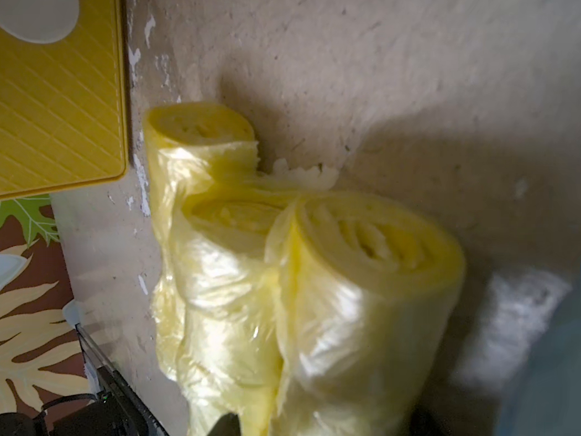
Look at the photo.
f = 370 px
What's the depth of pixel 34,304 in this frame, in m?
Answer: Roughly 0.67 meters
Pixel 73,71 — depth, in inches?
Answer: Roughly 8 inches
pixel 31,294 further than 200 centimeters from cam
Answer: No
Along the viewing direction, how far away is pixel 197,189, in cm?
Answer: Roughly 11 centimeters
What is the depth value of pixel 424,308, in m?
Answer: Roughly 0.06 meters
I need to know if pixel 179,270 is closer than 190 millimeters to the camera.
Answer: Yes
